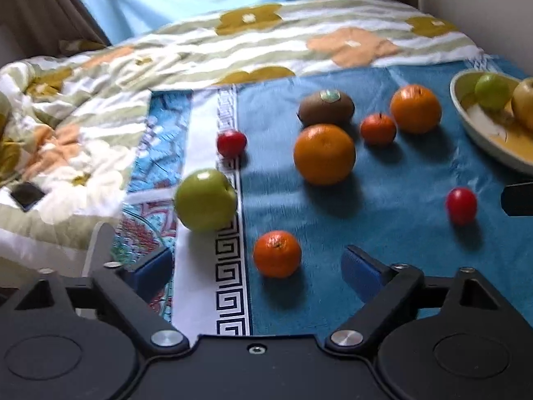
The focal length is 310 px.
Left/right direction to push the green apple to the dark phone: left.
Pushing the dark phone to the green apple moves it, in depth from the camera, closer
